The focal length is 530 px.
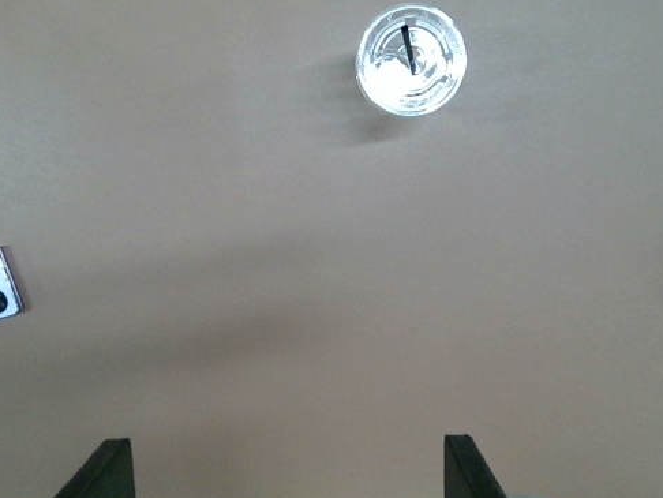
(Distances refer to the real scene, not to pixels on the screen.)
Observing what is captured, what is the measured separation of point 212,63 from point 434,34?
26.7 centimetres

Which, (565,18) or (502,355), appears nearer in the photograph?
(565,18)

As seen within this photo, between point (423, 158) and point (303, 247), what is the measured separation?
17.8 centimetres

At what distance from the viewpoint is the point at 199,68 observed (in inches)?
23.88

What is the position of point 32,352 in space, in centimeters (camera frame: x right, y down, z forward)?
(-38.3, 13.3, 66.4)

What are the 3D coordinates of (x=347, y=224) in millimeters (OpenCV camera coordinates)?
(19, -29, 638)

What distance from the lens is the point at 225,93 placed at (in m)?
0.611

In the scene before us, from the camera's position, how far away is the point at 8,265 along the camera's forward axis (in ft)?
2.108

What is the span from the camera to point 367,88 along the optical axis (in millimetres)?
477

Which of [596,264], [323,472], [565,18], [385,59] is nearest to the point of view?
[385,59]

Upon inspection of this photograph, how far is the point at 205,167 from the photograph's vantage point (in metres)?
0.625

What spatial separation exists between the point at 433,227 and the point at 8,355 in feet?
1.840

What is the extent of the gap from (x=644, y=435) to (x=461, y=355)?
0.887ft

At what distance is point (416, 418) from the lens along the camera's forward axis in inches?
26.85

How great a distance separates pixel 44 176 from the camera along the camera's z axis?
62.6cm

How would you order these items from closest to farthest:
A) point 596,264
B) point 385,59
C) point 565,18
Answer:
point 385,59 < point 565,18 < point 596,264

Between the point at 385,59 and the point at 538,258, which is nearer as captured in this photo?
the point at 385,59

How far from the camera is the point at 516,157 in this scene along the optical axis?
0.626 meters

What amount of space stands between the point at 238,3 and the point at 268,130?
144 mm

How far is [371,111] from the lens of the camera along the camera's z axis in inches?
24.24

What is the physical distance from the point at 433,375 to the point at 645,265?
0.294m

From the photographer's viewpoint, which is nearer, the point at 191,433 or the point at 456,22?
the point at 456,22

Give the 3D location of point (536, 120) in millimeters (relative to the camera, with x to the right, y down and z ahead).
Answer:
(240, -150, 619)
